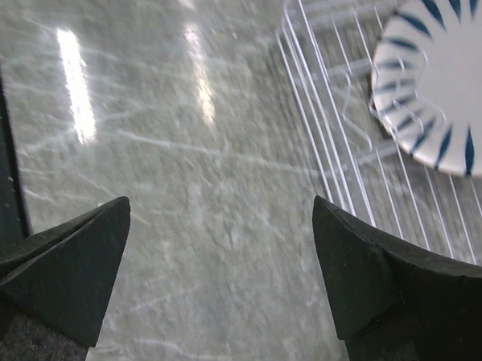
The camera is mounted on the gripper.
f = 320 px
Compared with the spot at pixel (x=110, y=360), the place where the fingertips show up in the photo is higher.
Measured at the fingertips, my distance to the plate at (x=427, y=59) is 12.2 inches.
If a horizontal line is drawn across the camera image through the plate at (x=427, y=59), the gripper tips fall below it.
